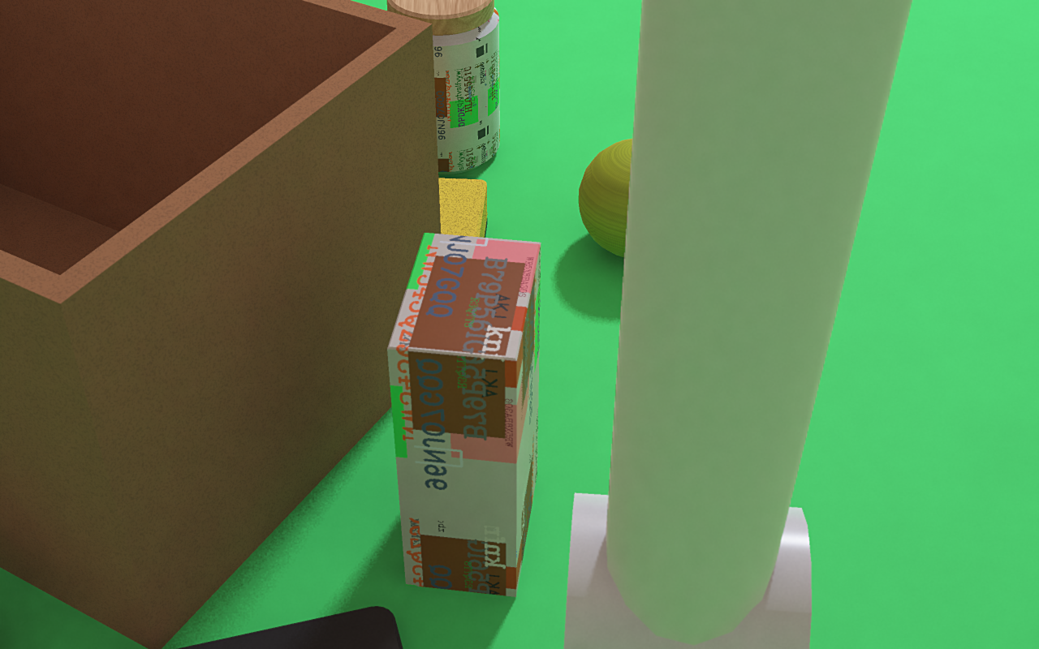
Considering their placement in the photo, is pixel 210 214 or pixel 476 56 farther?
pixel 476 56

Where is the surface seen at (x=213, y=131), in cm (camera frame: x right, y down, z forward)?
(-18.1, -11.4, 81.4)

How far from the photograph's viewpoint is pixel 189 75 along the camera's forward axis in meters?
0.796

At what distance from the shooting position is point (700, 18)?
296 mm

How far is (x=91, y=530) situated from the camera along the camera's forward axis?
2.053ft

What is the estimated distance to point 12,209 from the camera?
944 millimetres

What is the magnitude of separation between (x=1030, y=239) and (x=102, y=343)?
0.637m

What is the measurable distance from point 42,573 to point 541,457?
0.268 metres

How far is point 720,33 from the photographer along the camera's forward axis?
11.62 inches

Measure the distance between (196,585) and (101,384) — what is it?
15.6 cm

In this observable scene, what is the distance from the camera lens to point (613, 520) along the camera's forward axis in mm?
466

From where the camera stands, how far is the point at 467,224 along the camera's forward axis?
0.877 meters

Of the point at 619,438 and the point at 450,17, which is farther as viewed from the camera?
the point at 450,17

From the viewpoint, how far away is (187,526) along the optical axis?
0.653 m

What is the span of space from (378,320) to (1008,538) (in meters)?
0.355

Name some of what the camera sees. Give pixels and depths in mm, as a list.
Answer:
- box (467, 410): 613 mm

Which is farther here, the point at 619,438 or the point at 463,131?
the point at 463,131

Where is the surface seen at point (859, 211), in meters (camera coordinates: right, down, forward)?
(0.088, -0.029, 0.355)
